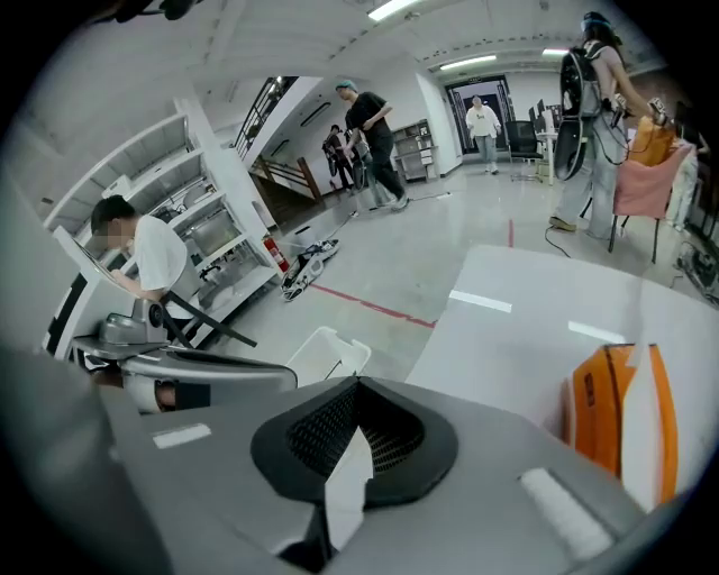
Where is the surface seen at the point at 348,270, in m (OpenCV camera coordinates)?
(-0.072, -0.180, 1.329)

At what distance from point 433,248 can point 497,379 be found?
114.6 centimetres

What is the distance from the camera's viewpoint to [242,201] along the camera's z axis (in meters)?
1.460

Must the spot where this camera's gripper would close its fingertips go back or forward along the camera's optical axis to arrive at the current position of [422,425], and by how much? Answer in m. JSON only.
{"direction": "back", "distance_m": 0.042}

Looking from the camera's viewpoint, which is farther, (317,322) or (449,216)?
(449,216)

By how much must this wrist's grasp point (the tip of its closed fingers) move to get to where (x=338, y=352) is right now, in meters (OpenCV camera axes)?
(-0.074, 0.196, 0.585)

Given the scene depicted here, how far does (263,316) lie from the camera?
1.302 m

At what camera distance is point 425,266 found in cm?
101.3

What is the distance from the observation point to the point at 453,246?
1066 mm

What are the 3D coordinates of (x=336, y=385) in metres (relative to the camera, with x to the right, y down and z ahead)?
(-0.013, 0.054, 0.092)

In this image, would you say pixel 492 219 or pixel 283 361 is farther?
pixel 492 219

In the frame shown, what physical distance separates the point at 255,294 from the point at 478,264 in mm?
1977

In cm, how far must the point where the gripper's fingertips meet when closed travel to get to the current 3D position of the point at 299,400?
4.0

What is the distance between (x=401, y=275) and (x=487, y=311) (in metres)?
0.853

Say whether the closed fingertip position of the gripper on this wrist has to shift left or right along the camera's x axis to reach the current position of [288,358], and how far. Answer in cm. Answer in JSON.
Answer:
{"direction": "left", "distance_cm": 37.2}

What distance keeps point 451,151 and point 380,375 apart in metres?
5.130

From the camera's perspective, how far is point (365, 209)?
9.104ft

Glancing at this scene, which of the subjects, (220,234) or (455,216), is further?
(455,216)

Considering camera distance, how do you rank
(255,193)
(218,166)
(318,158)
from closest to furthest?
1. (218,166)
2. (255,193)
3. (318,158)

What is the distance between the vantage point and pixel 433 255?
1077 mm

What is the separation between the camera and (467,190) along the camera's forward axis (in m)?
1.917

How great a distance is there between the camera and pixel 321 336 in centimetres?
62.9

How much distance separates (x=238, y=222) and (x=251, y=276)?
1.974ft

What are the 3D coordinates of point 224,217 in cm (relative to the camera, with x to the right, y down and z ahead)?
(-111.7, -63.3, 113.6)

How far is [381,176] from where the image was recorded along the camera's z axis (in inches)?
75.99

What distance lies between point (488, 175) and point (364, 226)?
8.700 ft

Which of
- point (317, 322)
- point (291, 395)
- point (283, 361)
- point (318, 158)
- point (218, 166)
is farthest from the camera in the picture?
point (318, 158)
